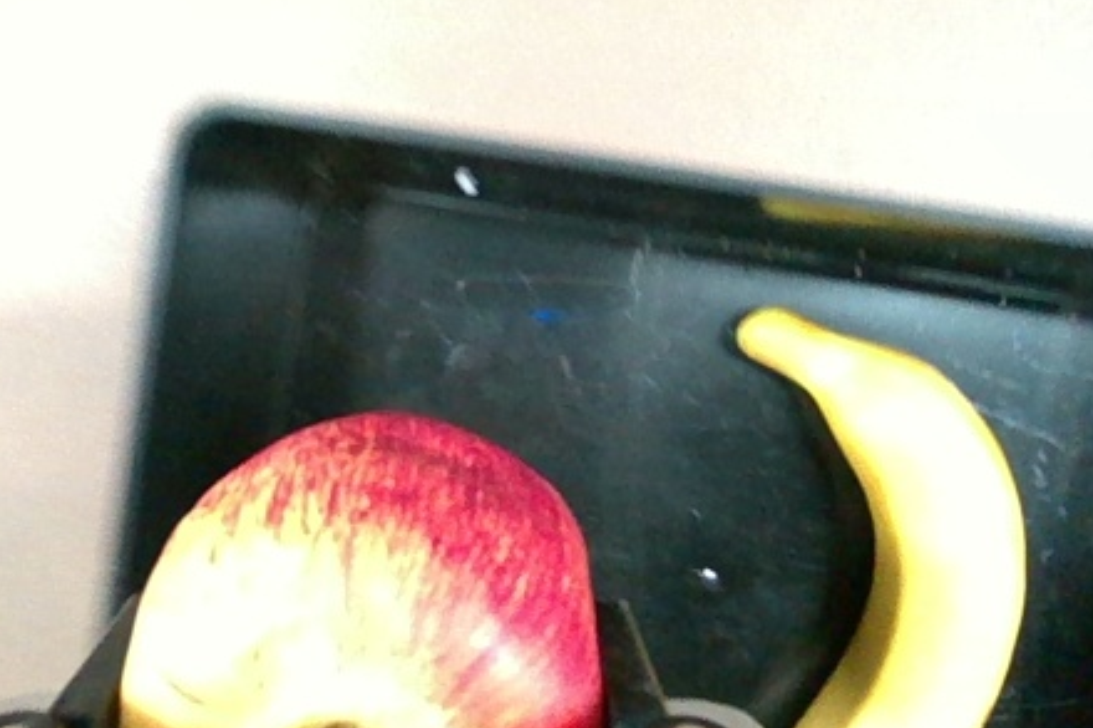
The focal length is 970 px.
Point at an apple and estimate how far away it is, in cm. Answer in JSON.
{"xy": [361, 682], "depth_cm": 11.1}
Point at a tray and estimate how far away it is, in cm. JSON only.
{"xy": [537, 299], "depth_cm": 31.5}
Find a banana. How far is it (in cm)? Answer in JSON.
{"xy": [917, 682], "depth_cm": 26.1}
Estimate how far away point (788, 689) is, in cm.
30.9
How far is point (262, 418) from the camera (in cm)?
30.9
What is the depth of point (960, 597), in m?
0.257
